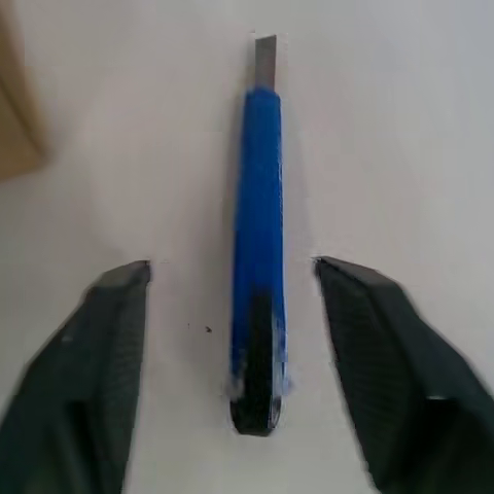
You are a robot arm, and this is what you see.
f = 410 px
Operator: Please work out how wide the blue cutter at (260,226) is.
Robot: 1.5 centimeters.
